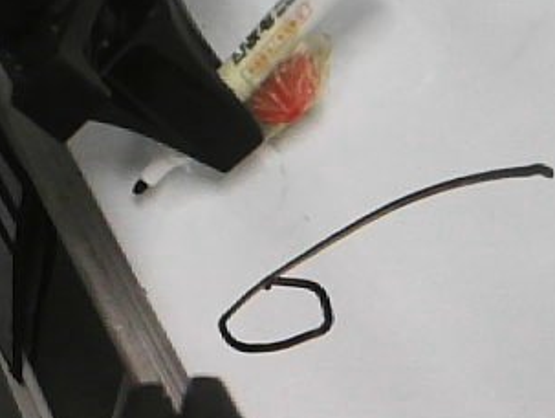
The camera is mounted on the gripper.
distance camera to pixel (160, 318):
34.0cm.
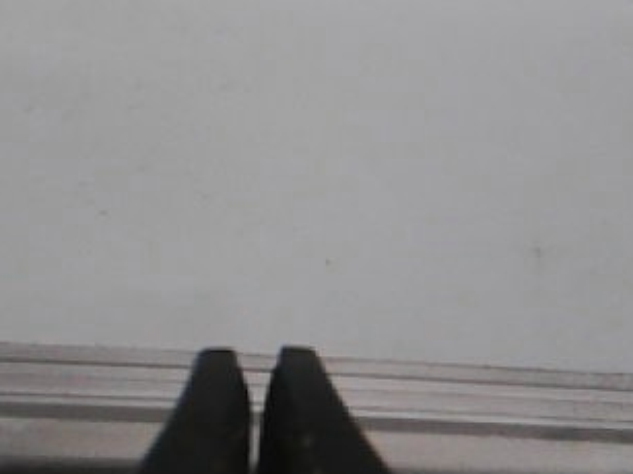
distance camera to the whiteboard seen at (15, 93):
16.8cm.
